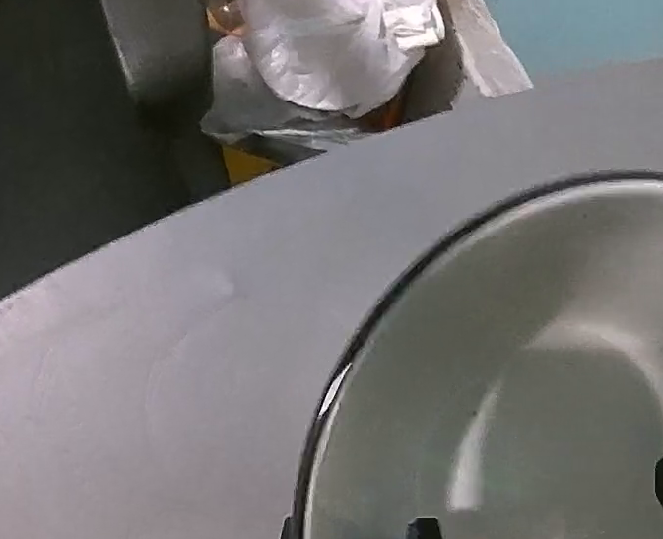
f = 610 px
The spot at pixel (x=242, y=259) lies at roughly 19 cm from the camera.
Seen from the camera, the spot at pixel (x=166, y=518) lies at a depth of 18 cm.
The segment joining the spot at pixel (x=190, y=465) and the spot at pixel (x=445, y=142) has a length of 13 cm.
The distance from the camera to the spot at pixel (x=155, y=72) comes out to 26 cm.
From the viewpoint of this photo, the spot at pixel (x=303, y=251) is 19 cm away.
